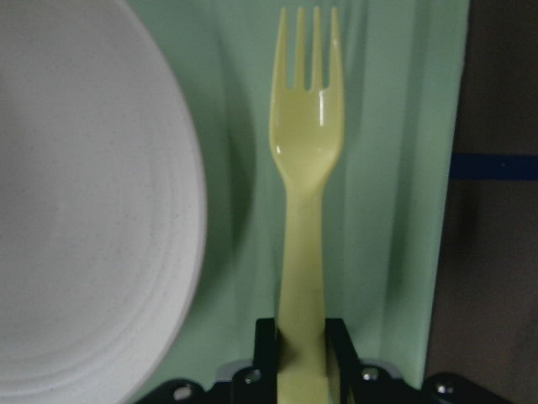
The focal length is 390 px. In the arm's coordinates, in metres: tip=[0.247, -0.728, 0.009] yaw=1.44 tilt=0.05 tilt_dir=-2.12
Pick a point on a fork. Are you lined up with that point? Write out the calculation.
Fork: at (307, 114)
Where the gripper would land: (299, 343)
Offset right in the picture ≈ 0.003 m
Offset up in the picture ≈ 0.091 m
Picture right, in the arm's axes = (cos(yaw), sin(yaw)) = (cos(1.44), sin(1.44)) = (0.130, 0.991)
Picture up, in the arm's axes = (-sin(yaw), cos(yaw)) = (-0.991, 0.130)
Move = offset right · picture right + offset up · picture up = 0.003 · (0.130, 0.991) + 0.091 · (-0.991, 0.130) = (-0.090, 0.015) m
New position = tip + move = (0.247, -0.728) + (-0.090, 0.015) = (0.157, -0.713) m
Length of the move = √((-0.090)² + 0.015²) = 0.091 m
Lined up (within 0.02 m)? 0.091 ≥ 0.02, so no
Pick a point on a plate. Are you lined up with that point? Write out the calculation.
Plate: at (103, 188)
Where the gripper would land: (299, 343)
Offset right in the picture ≈ -0.078 m
Offset up in the picture ≈ 0.065 m
Picture right, in the arm's axes = (cos(yaw), sin(yaw)) = (cos(1.44), sin(1.44)) = (0.130, 0.991)
Picture up, in the arm's axes = (-sin(yaw), cos(yaw)) = (-0.991, 0.130)
Move = offset right · picture right + offset up · picture up = -0.078 · (0.130, 0.991) + 0.065 · (-0.991, 0.130) = (-0.075, -0.069) m
New position = tip + move = (0.247, -0.728) + (-0.075, -0.069) = (0.172, -0.797) m
Length of the move = √((-0.075)² + (-0.069)²) = 0.102 m
Lined up (within 0.02 m)? 0.102 ≥ 0.02, so no
